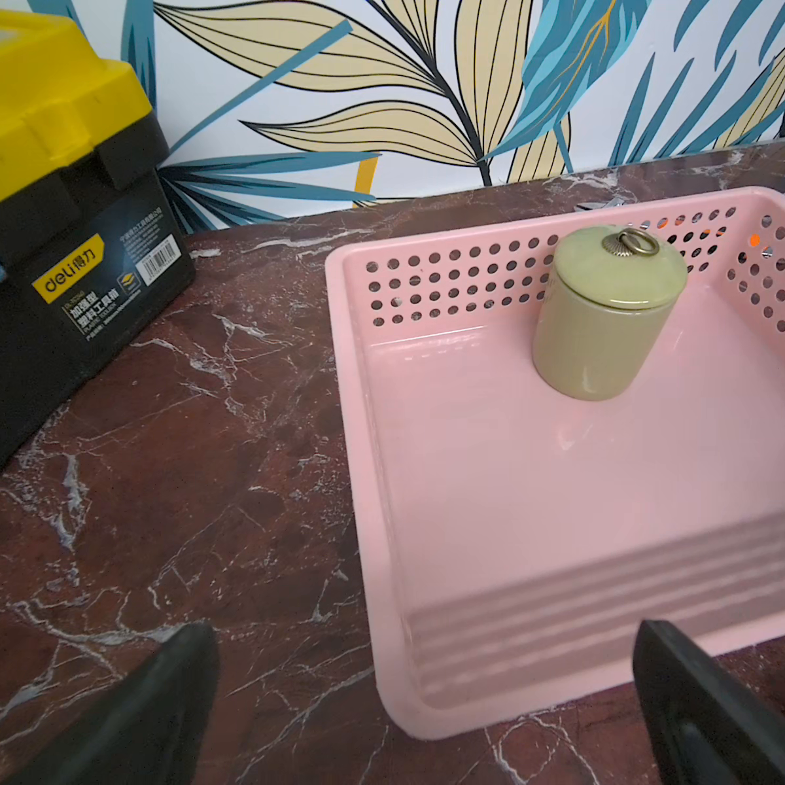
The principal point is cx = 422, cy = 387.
Locate the tea canister in 3D relative to the camera. Output x, y, z in millimetres, where the axes are x right, y down, z forward. 113, -60, 255
